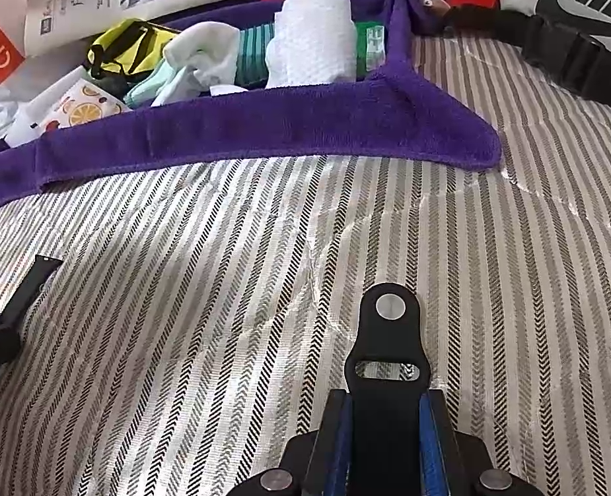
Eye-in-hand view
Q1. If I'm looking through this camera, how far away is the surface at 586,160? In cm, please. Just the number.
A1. 18

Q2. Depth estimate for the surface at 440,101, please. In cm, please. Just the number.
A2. 18

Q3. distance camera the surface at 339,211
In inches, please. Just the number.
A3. 7

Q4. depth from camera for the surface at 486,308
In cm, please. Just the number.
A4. 13

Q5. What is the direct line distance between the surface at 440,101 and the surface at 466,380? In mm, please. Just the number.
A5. 129

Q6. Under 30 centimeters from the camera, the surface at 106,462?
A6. Yep

